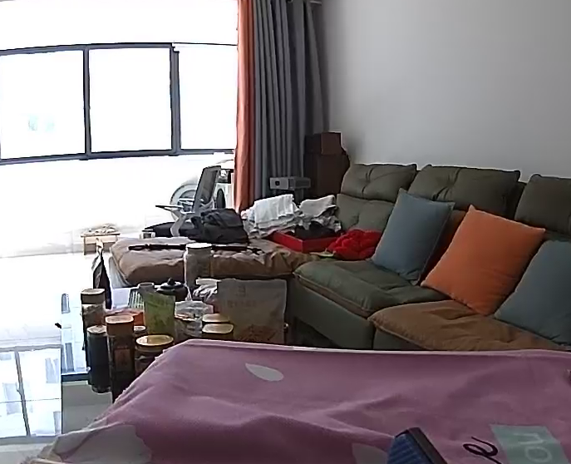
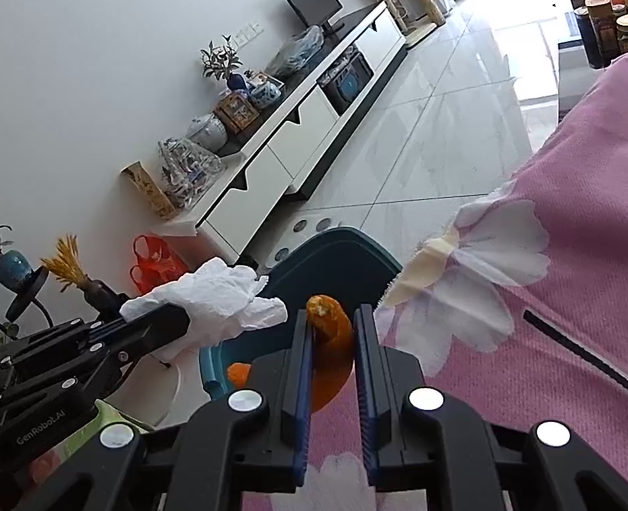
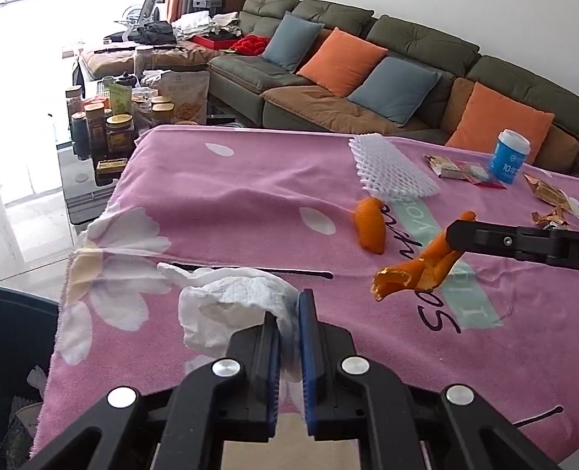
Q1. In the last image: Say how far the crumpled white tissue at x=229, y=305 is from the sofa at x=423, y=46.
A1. My estimate is 1.85m.

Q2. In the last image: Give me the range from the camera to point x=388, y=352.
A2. Close to 0.20m.

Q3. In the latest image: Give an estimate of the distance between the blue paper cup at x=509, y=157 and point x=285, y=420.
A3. Straight line: 0.49m.

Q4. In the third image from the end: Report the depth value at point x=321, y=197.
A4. Point x=321, y=197 sits about 3.47m away.

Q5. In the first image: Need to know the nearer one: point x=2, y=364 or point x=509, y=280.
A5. The nearer one is point x=509, y=280.

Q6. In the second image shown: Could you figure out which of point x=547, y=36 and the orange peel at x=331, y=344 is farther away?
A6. Point x=547, y=36.

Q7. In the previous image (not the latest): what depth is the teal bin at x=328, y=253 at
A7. It's 0.41m away.

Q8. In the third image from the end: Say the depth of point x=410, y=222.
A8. I'd estimate 2.27m.

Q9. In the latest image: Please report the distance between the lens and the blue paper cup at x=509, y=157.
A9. Maybe 0.44m.

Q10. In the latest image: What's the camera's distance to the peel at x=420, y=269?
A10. Estimated at 0.20m.

